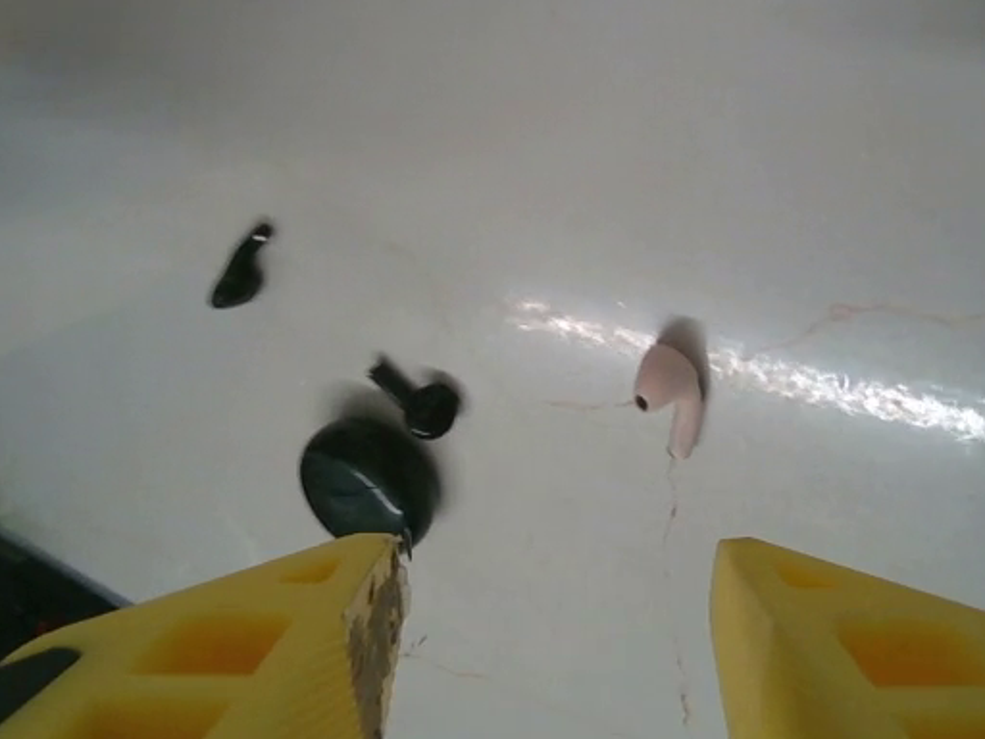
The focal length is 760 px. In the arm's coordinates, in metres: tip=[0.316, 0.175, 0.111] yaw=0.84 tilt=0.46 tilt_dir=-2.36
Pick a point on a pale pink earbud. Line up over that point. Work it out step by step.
Pale pink earbud: pixel (668, 378)
Spot straight below the gripper: (742, 292)
Gap right in the picture ~ -0.013 m
Gap up in the picture ~ -0.021 m
Picture right, in the arm's axes = (cos(yaw), sin(yaw)) = (cos(0.84), sin(0.84)) = (0.667, 0.745)
Picture up, in the arm's axes = (-sin(yaw), cos(yaw)) = (-0.745, 0.667)
Move = gap right * picture right + gap up * picture up = -0.013 * (0.667, 0.745) + (-0.021) * (-0.745, 0.667) = (0.007, -0.024) m
New position = tip + move = (0.316, 0.175) + (0.007, -0.024) = (0.323, 0.151) m
Length of the move = sqrt(0.007**2 + (-0.024)**2) = 0.025 m
Lined up already (within 0.02 m)? 0.025 >= 0.02, so no
